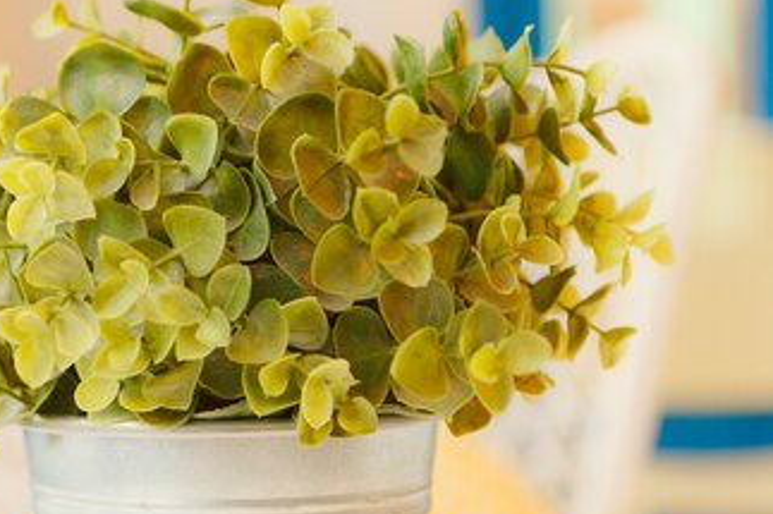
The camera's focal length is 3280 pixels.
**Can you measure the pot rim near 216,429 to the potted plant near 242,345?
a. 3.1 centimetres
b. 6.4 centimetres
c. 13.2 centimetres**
a

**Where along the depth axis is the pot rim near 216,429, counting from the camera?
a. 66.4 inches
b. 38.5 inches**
b

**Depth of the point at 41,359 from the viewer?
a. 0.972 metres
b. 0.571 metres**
a

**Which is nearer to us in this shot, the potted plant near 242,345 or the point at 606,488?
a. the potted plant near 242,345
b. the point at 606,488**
a

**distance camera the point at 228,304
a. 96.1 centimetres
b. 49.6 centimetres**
a

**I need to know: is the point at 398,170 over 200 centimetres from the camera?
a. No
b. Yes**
a

